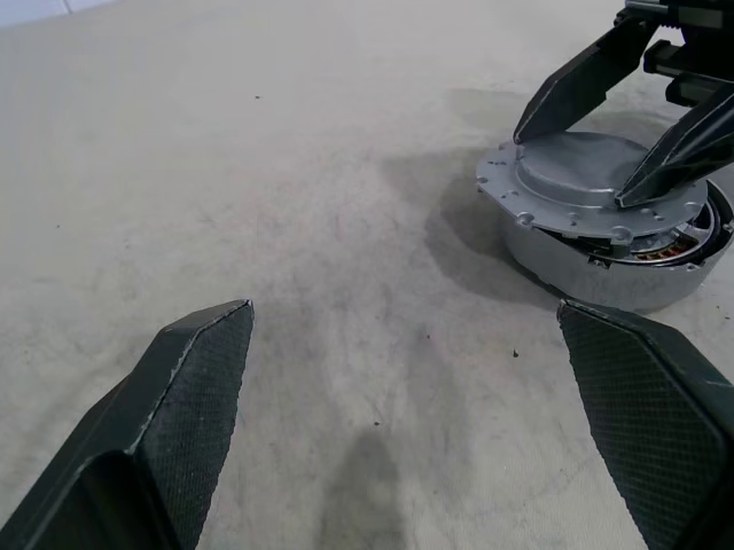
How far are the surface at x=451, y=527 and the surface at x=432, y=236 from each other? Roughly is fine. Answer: 5 inches
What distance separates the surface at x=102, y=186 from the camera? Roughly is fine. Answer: 11 inches
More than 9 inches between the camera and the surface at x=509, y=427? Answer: No
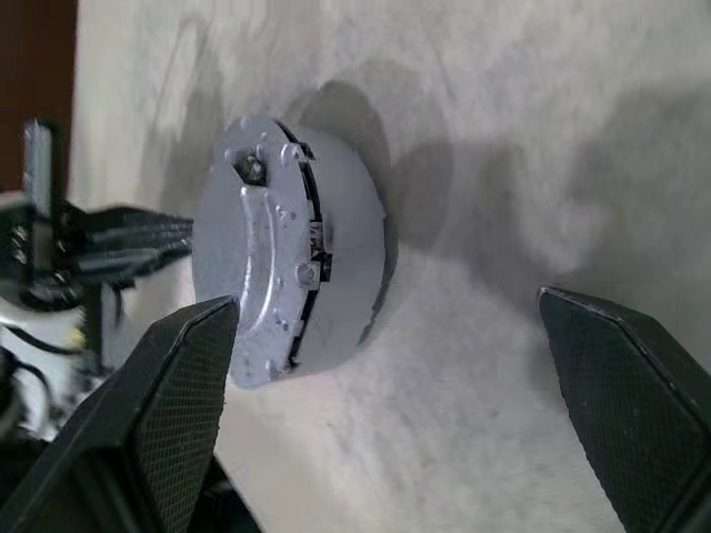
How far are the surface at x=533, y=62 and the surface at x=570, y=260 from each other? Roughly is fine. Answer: 2 inches
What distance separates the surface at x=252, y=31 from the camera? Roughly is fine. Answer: 8 inches
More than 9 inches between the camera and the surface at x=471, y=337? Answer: No
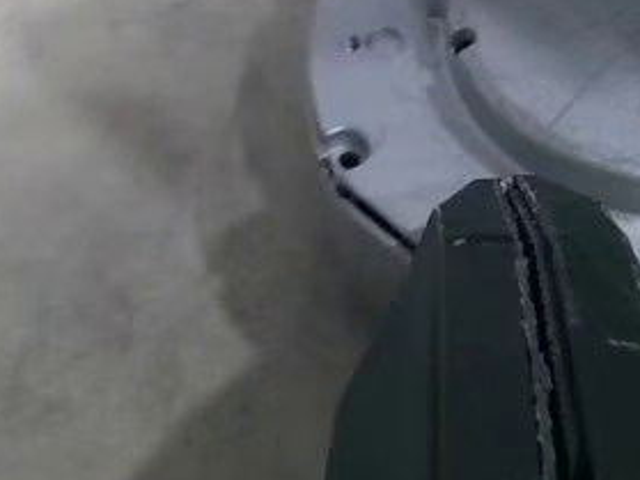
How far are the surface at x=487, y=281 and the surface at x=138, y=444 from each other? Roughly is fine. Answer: 3 inches
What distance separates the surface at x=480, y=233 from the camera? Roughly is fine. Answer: 3 inches
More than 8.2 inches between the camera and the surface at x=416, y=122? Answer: No
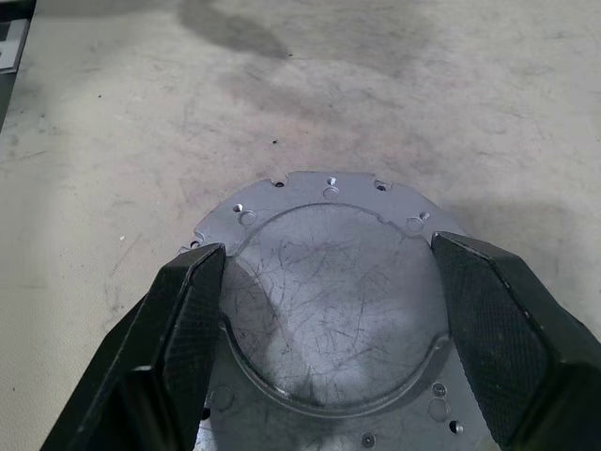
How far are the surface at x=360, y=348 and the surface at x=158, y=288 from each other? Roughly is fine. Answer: 2 inches
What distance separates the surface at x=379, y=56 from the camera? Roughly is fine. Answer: 8 inches
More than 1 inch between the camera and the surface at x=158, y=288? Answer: Yes
